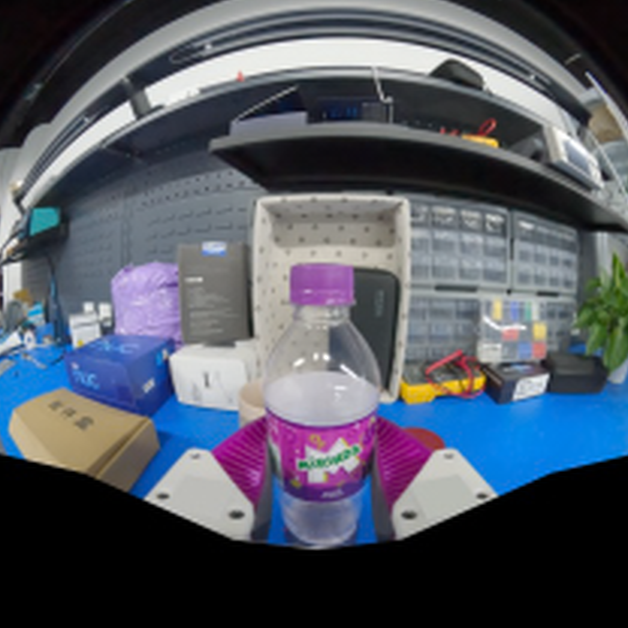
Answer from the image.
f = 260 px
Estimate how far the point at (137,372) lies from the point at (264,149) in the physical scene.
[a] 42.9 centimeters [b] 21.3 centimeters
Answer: a
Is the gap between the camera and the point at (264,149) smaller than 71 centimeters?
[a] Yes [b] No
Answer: a
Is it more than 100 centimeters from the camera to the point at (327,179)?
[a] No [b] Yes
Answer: a
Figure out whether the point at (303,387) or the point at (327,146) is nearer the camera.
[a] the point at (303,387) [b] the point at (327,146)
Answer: a
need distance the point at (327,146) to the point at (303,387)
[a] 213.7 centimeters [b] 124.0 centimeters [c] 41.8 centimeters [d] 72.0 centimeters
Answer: c
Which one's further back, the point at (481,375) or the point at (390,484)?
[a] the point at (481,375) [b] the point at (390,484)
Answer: a
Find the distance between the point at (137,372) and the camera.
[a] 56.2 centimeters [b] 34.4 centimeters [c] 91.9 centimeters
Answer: b
